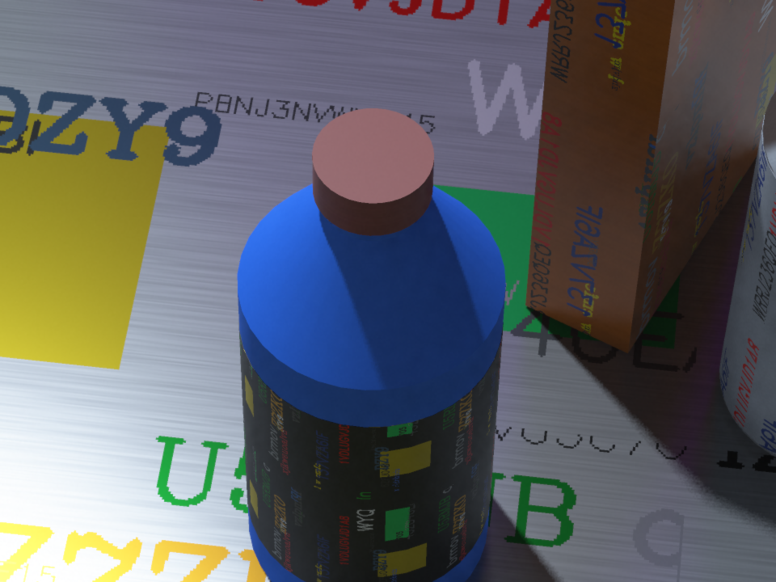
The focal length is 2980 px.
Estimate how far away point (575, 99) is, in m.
0.825
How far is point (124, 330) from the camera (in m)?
0.905
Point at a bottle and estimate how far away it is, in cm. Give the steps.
Pixel: (370, 366)
Opposite edges: (240, 345), (501, 345)
Size in the image = 501 − 240 = 261 px
Actual size ≈ 6.8 cm
Depth = focal length × actual size ÷ size in the image = 2980 × 6.8 ÷ 261 = 77.6 cm
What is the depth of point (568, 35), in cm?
80.6
